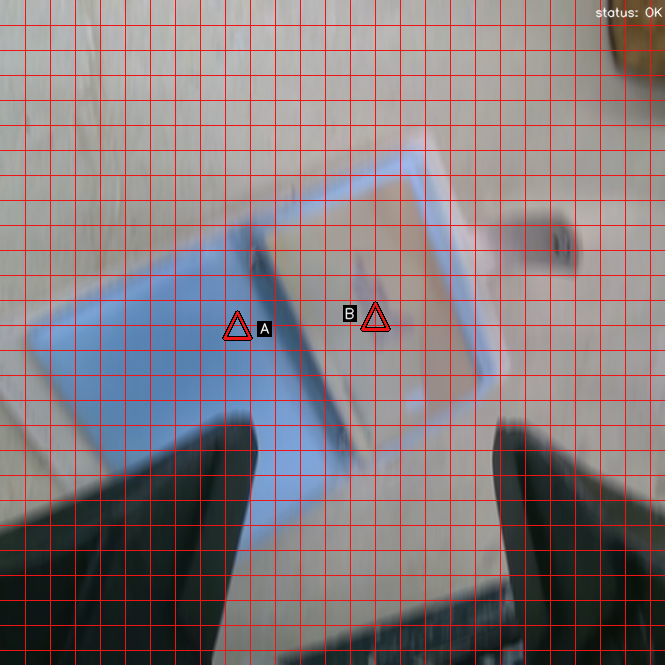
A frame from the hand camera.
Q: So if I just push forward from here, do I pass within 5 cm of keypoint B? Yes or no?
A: yes
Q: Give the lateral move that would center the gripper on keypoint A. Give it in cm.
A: left 4.5 cm
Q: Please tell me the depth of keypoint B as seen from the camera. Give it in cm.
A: approx. 20.7 cm
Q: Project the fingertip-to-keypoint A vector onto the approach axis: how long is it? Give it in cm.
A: approx. 4.7 cm
